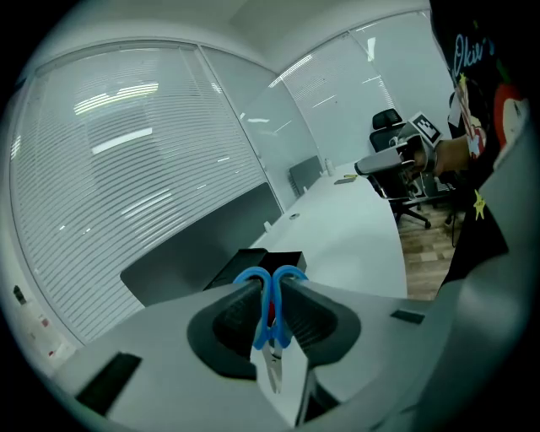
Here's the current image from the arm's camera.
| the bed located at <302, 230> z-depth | Bed not visible |
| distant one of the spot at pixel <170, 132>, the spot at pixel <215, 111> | The spot at pixel <215, 111> |
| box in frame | 1 |
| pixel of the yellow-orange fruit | No yellow-orange fruit in view |
